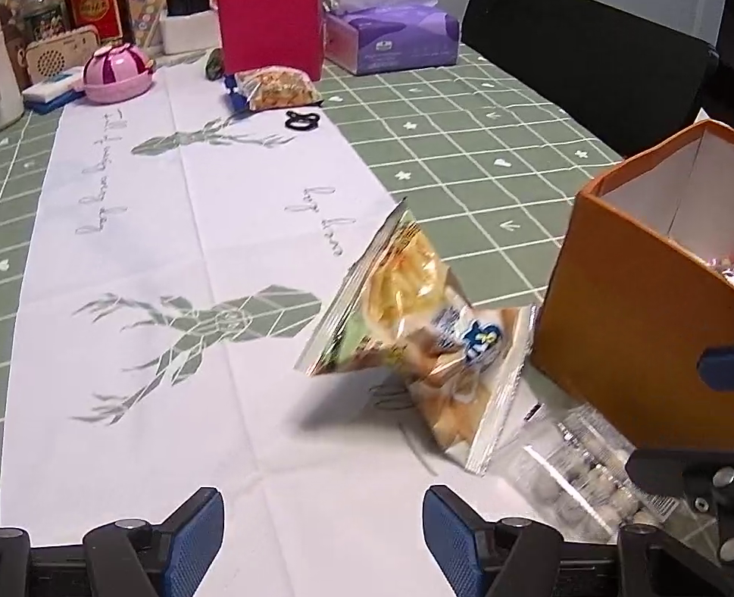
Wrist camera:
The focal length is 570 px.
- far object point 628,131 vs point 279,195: point 628,131
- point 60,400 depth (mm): 284
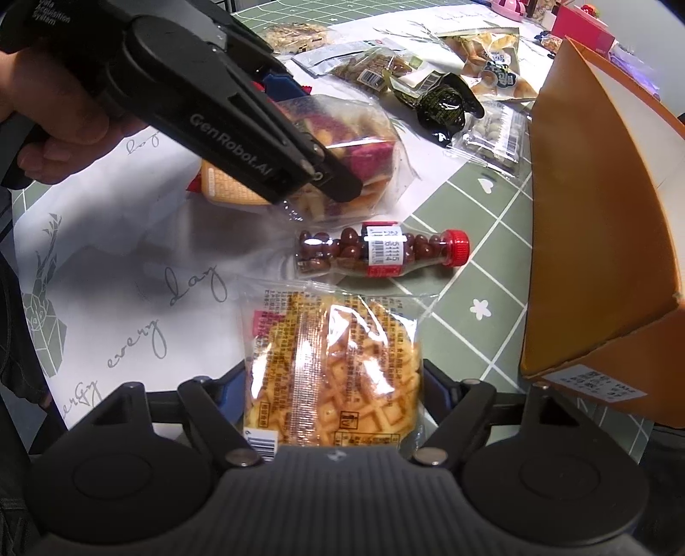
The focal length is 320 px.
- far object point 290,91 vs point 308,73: point 308,73
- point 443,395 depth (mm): 101
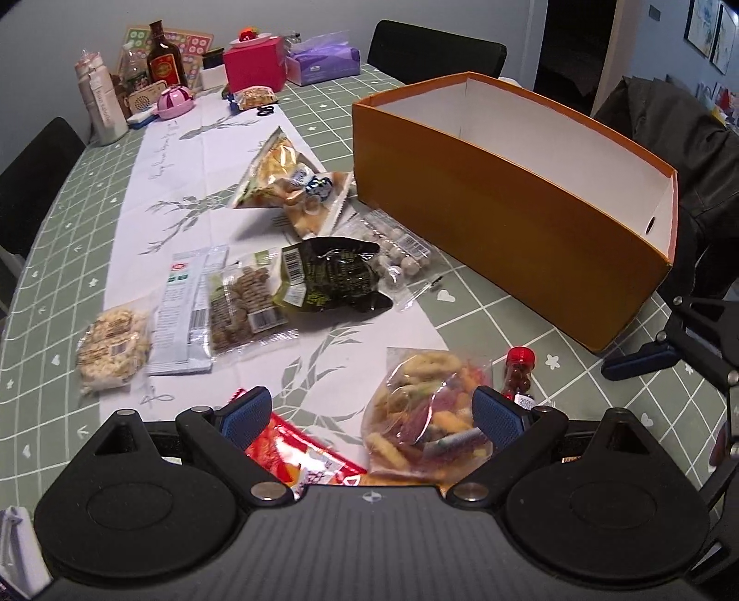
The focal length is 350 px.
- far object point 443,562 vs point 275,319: point 275,319
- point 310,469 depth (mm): 194
